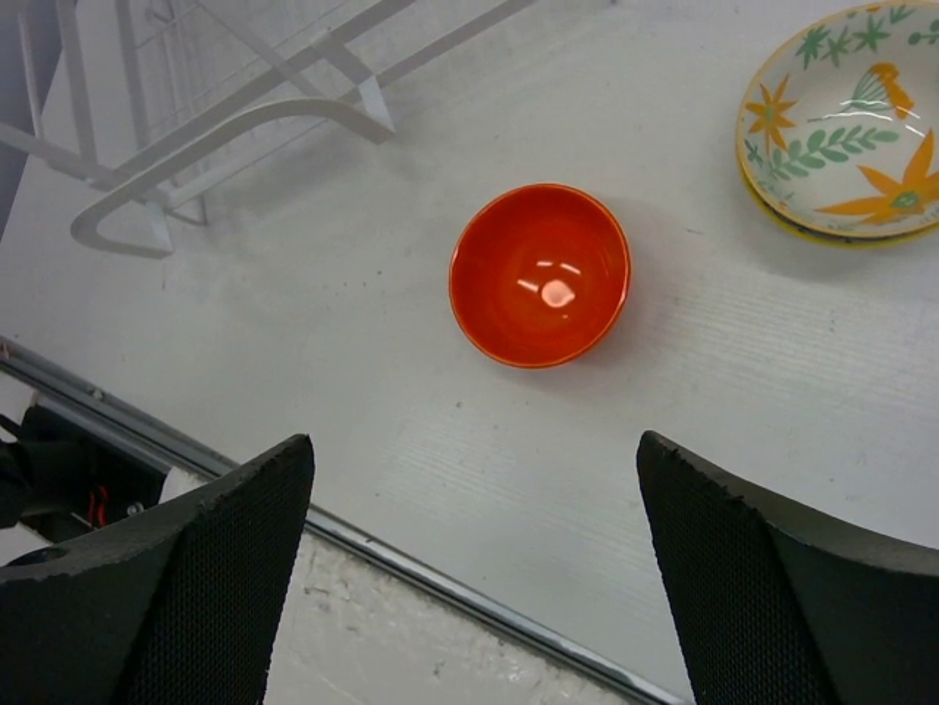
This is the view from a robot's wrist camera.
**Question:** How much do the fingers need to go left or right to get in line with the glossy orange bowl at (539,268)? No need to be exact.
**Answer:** It's 37 mm right.

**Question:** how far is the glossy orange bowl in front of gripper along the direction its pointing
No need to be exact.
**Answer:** The glossy orange bowl is 195 mm ahead.

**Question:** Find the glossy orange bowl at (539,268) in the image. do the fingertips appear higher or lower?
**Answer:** The fingertips are lower in the image.

